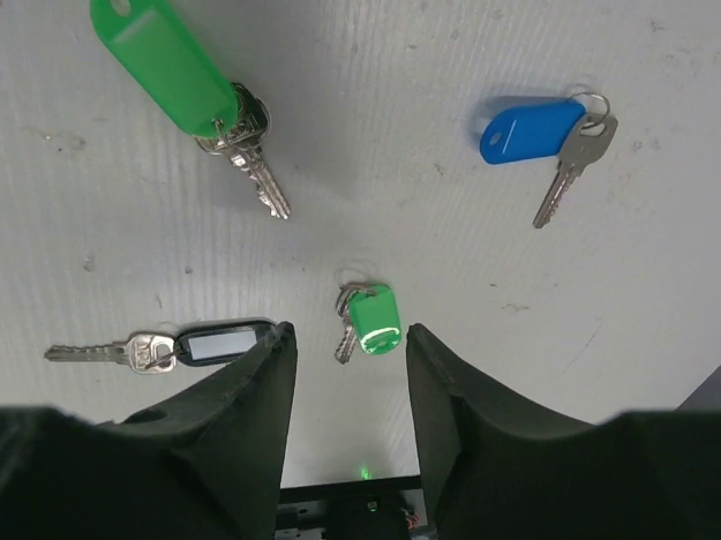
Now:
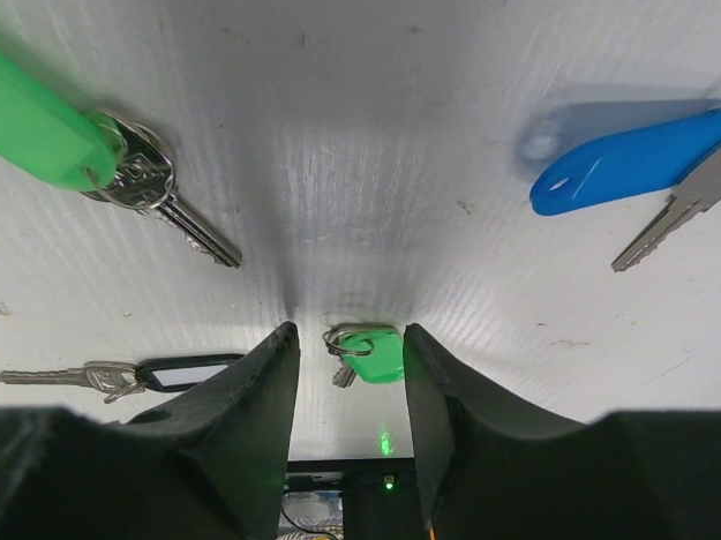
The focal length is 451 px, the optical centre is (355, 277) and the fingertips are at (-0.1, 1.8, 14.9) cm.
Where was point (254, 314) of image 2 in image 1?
[286, 271]
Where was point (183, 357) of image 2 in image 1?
[218, 324]
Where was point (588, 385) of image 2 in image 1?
[536, 360]
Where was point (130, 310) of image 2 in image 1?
[191, 266]
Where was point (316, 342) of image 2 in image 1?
[327, 305]
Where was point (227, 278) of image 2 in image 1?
[275, 231]
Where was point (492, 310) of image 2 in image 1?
[458, 269]
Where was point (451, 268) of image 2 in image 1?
[430, 225]
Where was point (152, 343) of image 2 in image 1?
[197, 306]
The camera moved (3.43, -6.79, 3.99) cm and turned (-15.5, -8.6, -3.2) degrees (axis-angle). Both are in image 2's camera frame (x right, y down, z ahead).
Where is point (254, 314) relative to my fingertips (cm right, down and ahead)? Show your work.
Match in image 1: (286, 271)
Lens distortion: small
Without the rotation = (286, 271) rotated by (15.5, 8.6, 3.2) degrees = (357, 144)
Parallax in y = 144 - 314 = -170 px
Pixels from centre = 144 - 277 = -133 px
Depth = (focal length * move down - pixels from centre * move ahead) / parallax = (451 * (-6.79) - (-133) * 3.99) / (-170) = (-3062.29 - (-530.67)) / (-170) = -2531.62 / (-170) = 14.9 cm
Right of the camera = (x - centre x) * depth / focal length = (254 - 355) * 14.9 / 451 = -3.3 cm
Down from the camera = (y - centre y) * depth / focal length = (314 - 277) * 14.9 / 451 = 1.2 cm
From the fingertips = (right, down, depth) - fingertips = (-3.3, 1.2, 14.9) - (-0.1, 1.8, 14.9) = (-3.2, -0.6, 0.0) cm
Would the fingertips close on that exact spot? maybe
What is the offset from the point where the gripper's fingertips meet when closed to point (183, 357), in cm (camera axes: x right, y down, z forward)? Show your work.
Match in image 1: (218, 324)
Lens distortion: small
Without the rotation = (218, 324) rotated by (15.5, 8.6, 3.2) degrees = (290, 196)
Parallax in y = 196 - 357 = -161 px
Pixels from centre = 196 - 277 = -81 px
Depth = (focal length * move down - pixels from centre * move ahead) / parallax = (451 * (-6.79) - (-81) * 3.99) / (-161) = (-3062.29 - (-323.19)) / (-161) = -2739.1 / (-161) = 17.0 cm
Right of the camera = (x - centre x) * depth / focal length = (183 - 355) * 17.0 / 451 = -6.5 cm
Down from the camera = (y - centre y) * depth / focal length = (357 - 277) * 17.0 / 451 = 3.0 cm
From the fingertips = (right, down, depth) - fingertips = (-6.5, 3.0, 17.0) - (-0.1, 1.8, 14.9) = (-6.4, 1.2, 2.1) cm
Would the fingertips close on that exact spot? no
